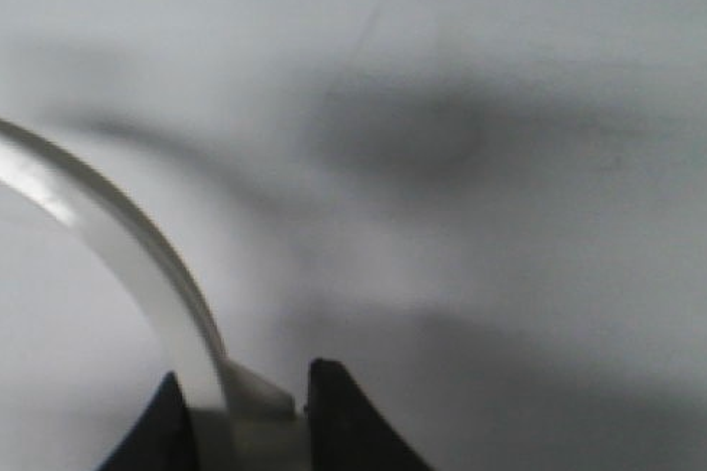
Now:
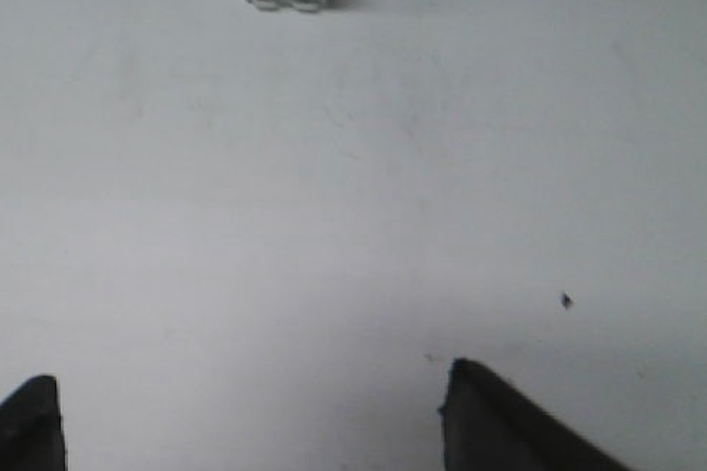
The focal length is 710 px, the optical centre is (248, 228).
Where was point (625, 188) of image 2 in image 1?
out of view
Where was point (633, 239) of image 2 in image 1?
out of view
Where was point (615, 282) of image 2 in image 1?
out of view
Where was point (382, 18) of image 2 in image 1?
out of view
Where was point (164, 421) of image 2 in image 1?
out of view
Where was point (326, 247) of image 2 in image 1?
out of view
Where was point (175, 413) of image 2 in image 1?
out of view
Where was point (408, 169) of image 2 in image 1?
out of view
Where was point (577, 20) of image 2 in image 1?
out of view
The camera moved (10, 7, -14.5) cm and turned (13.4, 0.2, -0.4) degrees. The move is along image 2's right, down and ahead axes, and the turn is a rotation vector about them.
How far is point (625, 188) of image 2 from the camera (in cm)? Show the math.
Same point in image 1: out of view, so can't triangulate
Depth by eye ≈ 29.7 cm
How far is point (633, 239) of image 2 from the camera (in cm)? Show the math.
Same point in image 1: out of view, so can't triangulate
Depth by eye ≈ 29.4 cm
